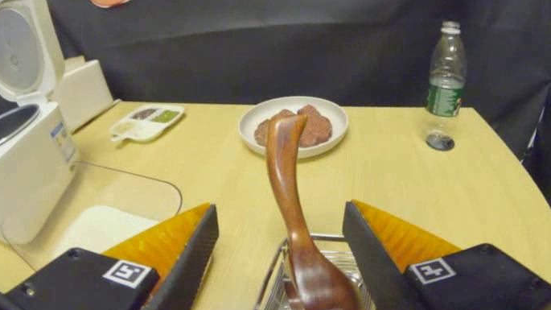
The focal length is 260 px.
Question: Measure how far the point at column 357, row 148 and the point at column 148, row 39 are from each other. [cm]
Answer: 64.1

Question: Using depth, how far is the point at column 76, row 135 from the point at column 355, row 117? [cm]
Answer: 65.5

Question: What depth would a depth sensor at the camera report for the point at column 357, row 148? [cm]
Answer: 39.9

